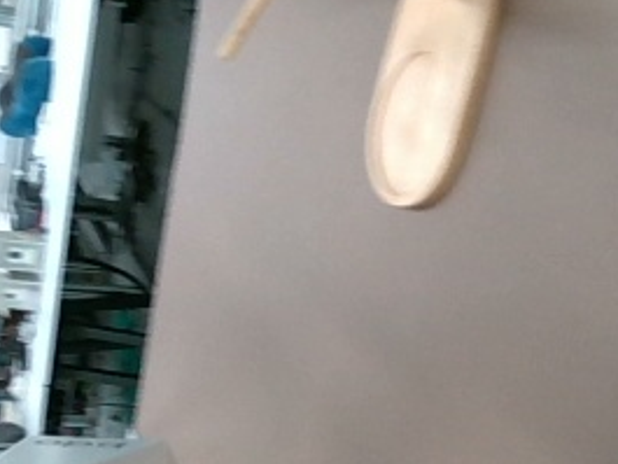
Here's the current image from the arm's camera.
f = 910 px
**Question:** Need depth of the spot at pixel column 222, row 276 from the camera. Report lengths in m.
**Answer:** Approximately 1.22 metres.

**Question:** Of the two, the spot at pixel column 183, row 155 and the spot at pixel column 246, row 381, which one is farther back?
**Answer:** The spot at pixel column 183, row 155.

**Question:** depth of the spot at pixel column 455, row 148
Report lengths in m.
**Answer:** Approximately 0.72 metres.

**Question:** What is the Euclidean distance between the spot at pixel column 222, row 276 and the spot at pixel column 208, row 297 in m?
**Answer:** Approximately 0.06 metres.

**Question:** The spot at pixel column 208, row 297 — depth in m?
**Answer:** Approximately 1.27 metres.

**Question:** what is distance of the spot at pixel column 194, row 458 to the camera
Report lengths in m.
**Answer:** Approximately 1.26 metres.

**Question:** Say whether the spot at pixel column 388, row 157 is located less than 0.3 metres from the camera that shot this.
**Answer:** No.

